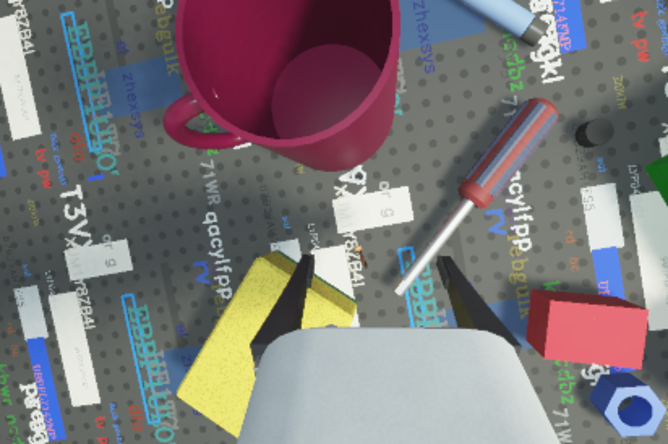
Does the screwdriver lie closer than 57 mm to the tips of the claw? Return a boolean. False
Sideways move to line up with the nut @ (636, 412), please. Right: 177 mm
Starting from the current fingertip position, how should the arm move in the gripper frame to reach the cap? Right: 140 mm, then up: 41 mm, then forward: 76 mm
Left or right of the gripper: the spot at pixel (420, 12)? Right
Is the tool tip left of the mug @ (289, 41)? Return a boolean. False
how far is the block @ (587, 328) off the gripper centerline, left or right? Right: 131 mm
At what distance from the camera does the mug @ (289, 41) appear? 212 mm
